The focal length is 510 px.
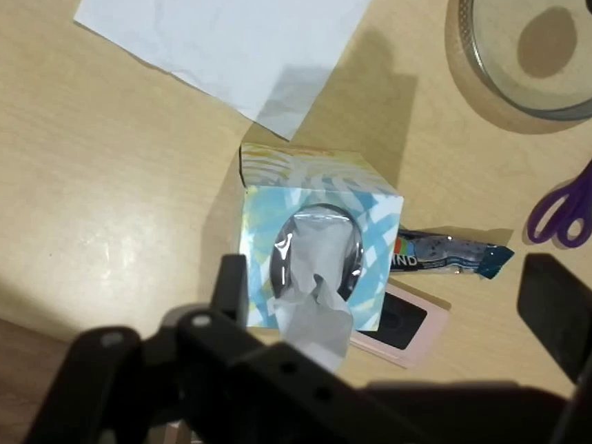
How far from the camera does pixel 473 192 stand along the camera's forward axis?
0.51m

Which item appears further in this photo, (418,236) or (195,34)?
(418,236)

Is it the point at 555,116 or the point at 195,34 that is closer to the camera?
the point at 195,34

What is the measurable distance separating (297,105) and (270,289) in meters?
0.17

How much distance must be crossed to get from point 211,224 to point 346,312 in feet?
0.77

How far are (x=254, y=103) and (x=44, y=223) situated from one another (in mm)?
220

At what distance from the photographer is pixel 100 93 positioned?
425 mm

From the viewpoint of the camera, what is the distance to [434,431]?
0.277 ft

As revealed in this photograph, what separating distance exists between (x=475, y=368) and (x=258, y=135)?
0.37 meters

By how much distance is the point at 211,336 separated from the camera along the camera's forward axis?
10.9cm

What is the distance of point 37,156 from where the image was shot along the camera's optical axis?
1.433ft

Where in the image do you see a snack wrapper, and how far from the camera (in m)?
[448, 251], 0.509 m

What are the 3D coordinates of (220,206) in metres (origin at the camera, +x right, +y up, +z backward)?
(-0.071, 0.015, -0.475)

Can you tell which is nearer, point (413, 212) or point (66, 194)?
point (66, 194)

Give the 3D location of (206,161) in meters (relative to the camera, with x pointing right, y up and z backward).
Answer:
(-0.081, 0.055, -0.458)

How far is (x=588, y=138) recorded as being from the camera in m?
0.50

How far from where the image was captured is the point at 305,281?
12.26 inches

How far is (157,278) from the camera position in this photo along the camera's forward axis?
19.44 inches
